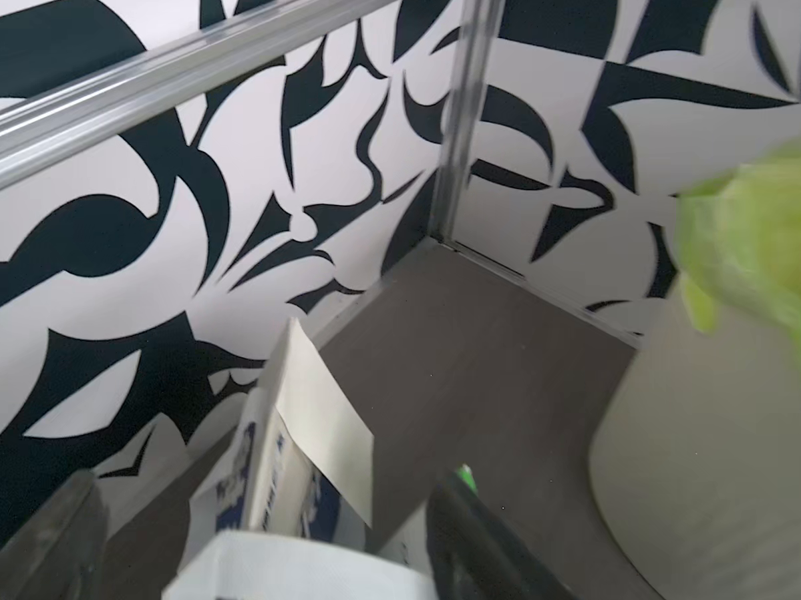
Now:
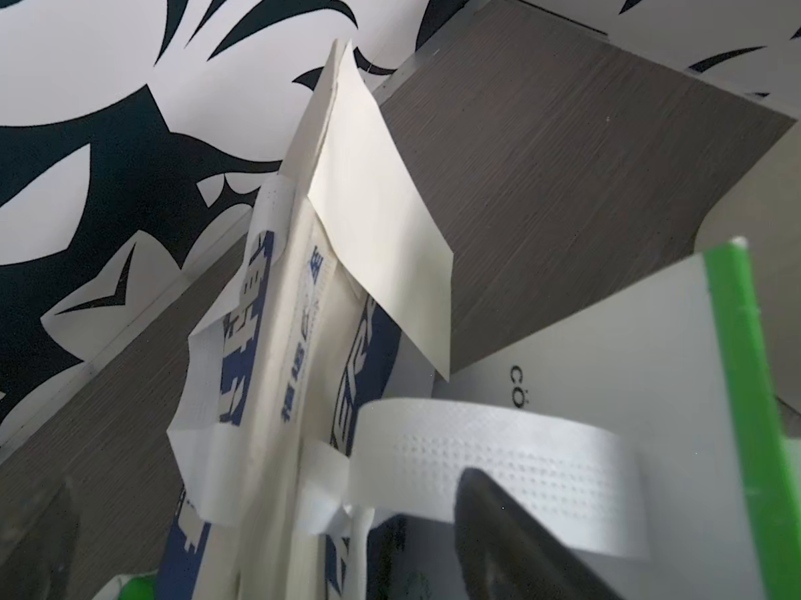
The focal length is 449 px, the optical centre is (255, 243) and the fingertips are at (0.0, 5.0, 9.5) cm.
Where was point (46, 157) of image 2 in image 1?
[111, 359]
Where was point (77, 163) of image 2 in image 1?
[130, 363]
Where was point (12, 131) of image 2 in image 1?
[96, 343]
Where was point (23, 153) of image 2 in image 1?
[98, 357]
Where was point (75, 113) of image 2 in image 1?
[138, 330]
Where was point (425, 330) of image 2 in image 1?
[356, 493]
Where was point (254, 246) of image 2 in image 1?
[242, 431]
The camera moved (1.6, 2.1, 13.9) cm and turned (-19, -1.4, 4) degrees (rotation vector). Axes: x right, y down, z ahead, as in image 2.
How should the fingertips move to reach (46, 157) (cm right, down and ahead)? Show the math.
Same point in image 1: (111, 359)
Lens distortion: small
Without the rotation = (111, 359) rotated by (19, 1.4, -4) degrees = (130, 216)
Parallax in x = 130 - 46 = 84 px
Pixels from centre = 130 - 255 = -125 px
Depth = (focal length × move right - pixels from centre × move ahead) / parallax = (449 × 1.6 - (-125) × 13.9) / 84 = (718.4 - (-1737.5)) / 84 = 2455.9 / 84 = 29.2 cm
Right of the camera ≈ -13.7 cm
Down from the camera ≈ -5.3 cm
From the fingertips = (right, down, depth) - fingertips = (-13.7, -5.3, 29.2) - (0.0, 5.0, 9.5) = (-13.7, -10.3, 19.7) cm
If I closed now, would that point be between the fingertips? no
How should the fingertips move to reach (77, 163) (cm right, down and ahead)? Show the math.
Same point in image 1: (130, 363)
Lens distortion: small
Without the rotation = (130, 363) rotated by (19, 1.4, -4) degrees = (149, 219)
Parallax in x = 149 - 77 = 72 px
Pixels from centre = 149 - 255 = -106 px
Depth = (focal length × move right - pixels from centre × move ahead) / parallax = (449 × 1.6 - (-106) × 13.9) / 72 = (718.4 - (-1473.4)) / 72 = 2191.8 / 72 = 30.4 cm
Right of the camera ≈ -12.1 cm
Down from the camera ≈ -5.1 cm
From the fingertips = (right, down, depth) - fingertips = (-12.1, -5.1, 30.4) - (0.0, 5.0, 9.5) = (-12.1, -10.1, 20.9) cm
If I closed now, would that point be between the fingertips? no
